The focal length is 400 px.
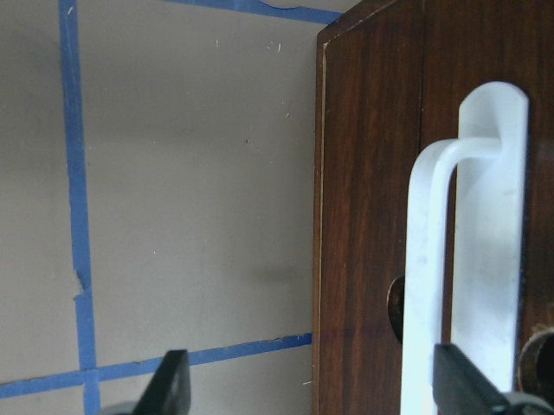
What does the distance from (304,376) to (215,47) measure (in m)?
0.26

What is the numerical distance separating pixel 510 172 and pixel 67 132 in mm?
235

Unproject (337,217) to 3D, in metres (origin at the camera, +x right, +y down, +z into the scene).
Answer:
(0.037, 0.008, 0.272)

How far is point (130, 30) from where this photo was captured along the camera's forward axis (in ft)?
0.81

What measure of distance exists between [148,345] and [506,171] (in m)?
0.24

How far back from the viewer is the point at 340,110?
0.26m

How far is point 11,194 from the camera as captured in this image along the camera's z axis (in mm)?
233

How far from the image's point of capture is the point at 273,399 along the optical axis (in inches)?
12.18

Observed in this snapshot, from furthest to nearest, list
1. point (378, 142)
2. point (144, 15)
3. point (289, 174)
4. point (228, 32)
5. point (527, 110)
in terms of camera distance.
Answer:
point (289, 174) > point (228, 32) > point (144, 15) > point (378, 142) > point (527, 110)

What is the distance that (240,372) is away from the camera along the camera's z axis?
29.7 centimetres

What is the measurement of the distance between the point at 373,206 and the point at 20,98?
0.700 ft

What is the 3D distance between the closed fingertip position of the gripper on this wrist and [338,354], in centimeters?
12.7

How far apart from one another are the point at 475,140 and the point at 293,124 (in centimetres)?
16.7

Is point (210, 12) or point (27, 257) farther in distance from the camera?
point (210, 12)

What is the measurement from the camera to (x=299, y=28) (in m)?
0.29

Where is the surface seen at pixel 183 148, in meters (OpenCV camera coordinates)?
(-0.065, -0.038, 0.267)

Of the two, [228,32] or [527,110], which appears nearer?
[527,110]

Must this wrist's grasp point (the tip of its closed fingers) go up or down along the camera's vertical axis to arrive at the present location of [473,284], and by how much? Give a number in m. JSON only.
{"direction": "up", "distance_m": 0.029}

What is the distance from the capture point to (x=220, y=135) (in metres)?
0.28

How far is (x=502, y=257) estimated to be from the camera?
0.14 m

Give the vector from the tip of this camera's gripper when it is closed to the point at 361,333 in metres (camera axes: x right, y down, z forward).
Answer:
(0.038, 0.020, 0.088)

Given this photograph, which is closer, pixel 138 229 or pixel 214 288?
pixel 138 229

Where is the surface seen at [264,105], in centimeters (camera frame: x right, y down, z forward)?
(-1.2, -7.1, 28.4)

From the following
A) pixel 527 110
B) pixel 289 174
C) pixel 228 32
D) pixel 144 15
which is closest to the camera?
pixel 527 110

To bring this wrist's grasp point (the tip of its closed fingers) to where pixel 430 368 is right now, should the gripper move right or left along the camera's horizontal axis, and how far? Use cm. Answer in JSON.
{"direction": "right", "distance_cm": 4.3}

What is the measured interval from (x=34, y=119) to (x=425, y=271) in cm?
22.8

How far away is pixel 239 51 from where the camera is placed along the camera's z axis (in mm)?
274
